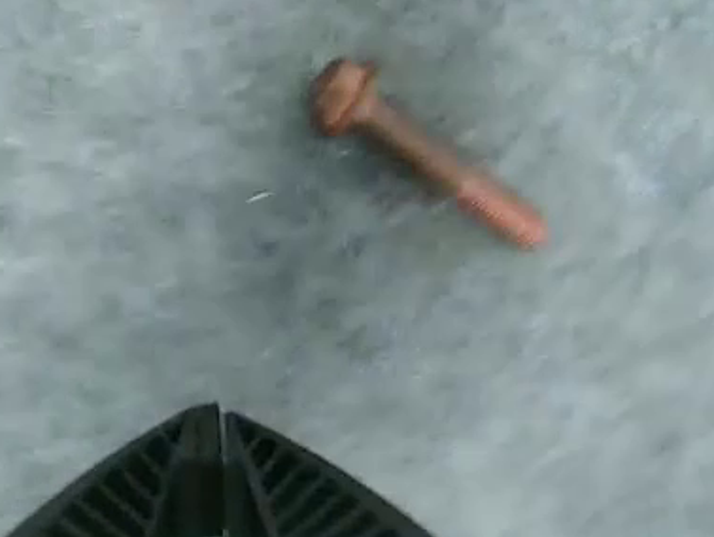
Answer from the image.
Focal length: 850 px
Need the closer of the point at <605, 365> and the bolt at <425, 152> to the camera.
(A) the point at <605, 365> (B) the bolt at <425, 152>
(B)
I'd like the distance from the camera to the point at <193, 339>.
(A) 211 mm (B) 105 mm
(A)
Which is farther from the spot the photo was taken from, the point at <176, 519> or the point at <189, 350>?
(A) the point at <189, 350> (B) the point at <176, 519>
(A)
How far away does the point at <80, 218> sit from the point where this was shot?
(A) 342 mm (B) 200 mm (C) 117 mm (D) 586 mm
(B)
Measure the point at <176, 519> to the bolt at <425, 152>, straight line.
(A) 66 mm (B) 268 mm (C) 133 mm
(C)
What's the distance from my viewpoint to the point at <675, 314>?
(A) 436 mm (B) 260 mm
(B)
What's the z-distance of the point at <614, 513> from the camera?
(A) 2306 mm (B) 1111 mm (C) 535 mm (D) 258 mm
(D)
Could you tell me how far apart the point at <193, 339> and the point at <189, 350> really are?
3 mm
